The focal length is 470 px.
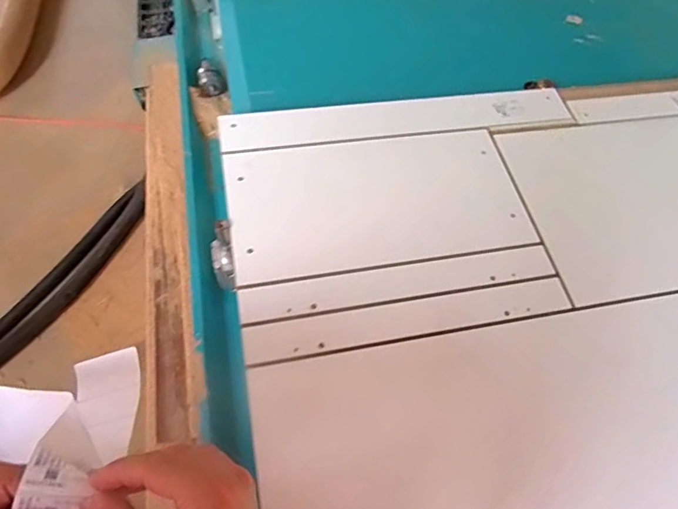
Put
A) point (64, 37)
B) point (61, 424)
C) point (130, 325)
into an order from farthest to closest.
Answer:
point (64, 37) > point (130, 325) > point (61, 424)

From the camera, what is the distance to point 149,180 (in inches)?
48.69

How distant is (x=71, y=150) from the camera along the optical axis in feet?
5.72

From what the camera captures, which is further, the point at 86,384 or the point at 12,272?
the point at 12,272

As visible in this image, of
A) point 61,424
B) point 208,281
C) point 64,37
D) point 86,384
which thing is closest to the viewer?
point 61,424

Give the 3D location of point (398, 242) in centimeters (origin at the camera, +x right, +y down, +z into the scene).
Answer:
(8.5, -1.7, 67.4)

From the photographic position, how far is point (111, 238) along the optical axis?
157.5 cm

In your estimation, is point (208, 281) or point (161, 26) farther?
point (161, 26)

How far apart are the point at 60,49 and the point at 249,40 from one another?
58.44 inches

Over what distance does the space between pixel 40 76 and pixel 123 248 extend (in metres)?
1.06

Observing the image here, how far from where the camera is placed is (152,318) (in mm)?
1048

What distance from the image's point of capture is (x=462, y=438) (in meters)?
0.56

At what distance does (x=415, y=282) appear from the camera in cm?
63.8

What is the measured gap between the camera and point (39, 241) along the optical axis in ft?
5.13

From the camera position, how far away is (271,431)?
20.26 inches

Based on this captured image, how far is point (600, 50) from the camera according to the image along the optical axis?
1032mm

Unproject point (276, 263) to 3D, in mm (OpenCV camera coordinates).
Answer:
(-86, 12, 644)

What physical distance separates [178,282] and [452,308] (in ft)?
2.32

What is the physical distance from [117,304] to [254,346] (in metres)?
1.10

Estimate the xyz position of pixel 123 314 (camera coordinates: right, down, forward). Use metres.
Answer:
(-0.684, 0.191, 1.493)

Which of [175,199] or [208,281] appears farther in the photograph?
[175,199]

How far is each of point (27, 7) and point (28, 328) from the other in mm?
1444

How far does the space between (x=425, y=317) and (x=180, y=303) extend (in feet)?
2.12
